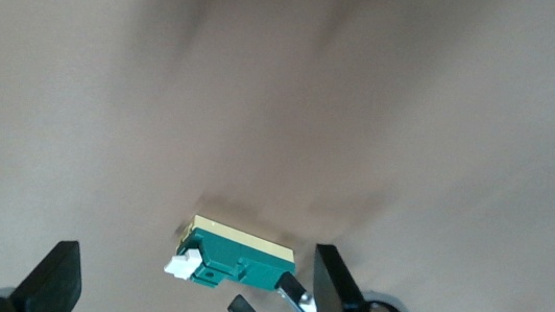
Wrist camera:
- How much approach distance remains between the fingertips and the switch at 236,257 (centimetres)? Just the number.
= 22.3
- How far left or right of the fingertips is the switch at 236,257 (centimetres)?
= right 2.1
